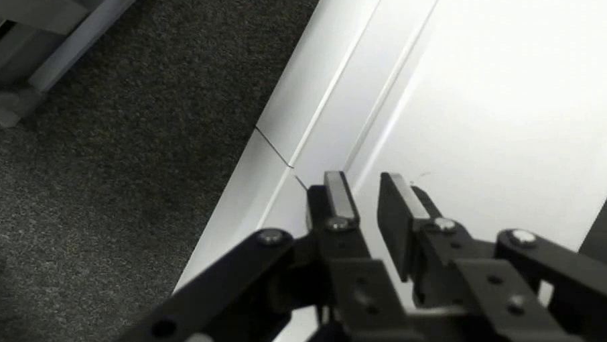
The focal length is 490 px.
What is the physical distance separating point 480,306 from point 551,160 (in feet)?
0.94

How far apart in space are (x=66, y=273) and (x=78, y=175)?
268 millimetres

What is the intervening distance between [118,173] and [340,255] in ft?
4.07

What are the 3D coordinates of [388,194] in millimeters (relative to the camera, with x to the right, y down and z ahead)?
(28, 8, 165)

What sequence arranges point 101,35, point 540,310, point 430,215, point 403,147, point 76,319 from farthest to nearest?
point 76,319, point 101,35, point 403,147, point 430,215, point 540,310

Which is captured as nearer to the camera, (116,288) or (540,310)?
(540,310)

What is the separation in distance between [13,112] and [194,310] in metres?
1.23

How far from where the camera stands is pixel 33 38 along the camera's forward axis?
104.7 centimetres

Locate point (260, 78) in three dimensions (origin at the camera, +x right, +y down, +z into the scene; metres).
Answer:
(-0.112, -0.241, 1.270)

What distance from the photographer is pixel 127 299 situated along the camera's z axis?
133.4 cm

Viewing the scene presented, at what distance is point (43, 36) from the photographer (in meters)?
1.07

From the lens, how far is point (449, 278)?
116mm

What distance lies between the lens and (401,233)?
150 mm

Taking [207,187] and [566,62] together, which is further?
[207,187]

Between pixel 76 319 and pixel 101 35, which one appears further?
pixel 76 319

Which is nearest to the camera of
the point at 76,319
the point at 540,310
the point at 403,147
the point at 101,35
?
the point at 540,310

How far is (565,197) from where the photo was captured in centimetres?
35.5

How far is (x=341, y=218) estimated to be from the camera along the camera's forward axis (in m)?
0.13

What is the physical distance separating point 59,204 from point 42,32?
0.44m

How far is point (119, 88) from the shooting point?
3.989ft

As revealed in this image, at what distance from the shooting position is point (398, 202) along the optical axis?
0.504 ft

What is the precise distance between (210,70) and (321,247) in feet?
3.87

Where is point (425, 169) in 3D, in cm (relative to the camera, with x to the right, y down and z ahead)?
(8.2, -0.1, 33.8)
